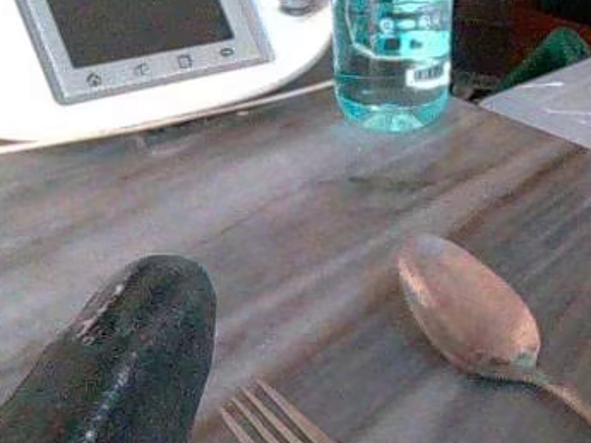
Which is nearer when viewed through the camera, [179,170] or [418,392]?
[418,392]

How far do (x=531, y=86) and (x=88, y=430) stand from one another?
471mm

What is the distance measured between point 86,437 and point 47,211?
0.310 metres

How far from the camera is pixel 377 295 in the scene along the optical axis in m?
0.279

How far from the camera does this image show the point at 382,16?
0.375 meters

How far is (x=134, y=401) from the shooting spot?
72 mm

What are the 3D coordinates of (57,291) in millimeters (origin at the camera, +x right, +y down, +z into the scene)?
(-96, 29, 297)

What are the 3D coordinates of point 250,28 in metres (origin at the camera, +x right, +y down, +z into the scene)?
(-0.025, -0.114, 0.425)

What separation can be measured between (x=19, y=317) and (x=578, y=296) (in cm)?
22.1

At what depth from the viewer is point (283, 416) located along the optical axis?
0.227 metres

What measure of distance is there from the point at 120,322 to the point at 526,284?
0.232 metres

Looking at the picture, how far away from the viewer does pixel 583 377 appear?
0.231 m

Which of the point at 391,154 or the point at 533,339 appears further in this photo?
the point at 391,154

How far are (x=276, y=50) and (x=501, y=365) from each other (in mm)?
260

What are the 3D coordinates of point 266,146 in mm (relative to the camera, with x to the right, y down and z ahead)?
(-16, -43, 407)

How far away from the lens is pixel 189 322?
3.47 inches

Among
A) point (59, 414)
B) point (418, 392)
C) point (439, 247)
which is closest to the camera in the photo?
point (59, 414)

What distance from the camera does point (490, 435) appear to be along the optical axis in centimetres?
21.2

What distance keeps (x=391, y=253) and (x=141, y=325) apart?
234 millimetres

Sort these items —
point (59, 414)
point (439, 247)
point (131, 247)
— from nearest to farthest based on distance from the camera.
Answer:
point (59, 414)
point (439, 247)
point (131, 247)

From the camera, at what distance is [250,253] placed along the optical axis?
31.1 cm

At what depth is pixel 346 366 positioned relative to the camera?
0.802 ft
